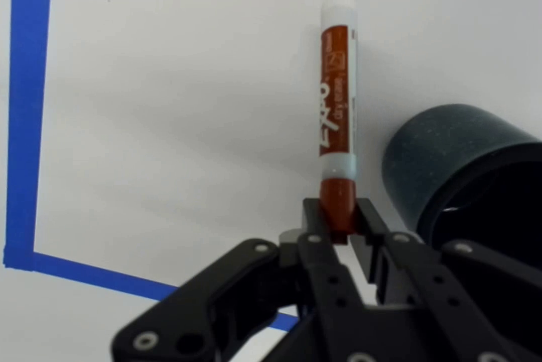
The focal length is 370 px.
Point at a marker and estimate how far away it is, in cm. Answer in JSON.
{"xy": [337, 86], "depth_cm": 16.2}
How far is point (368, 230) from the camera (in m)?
0.138
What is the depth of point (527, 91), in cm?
25.9
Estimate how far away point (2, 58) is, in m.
0.250
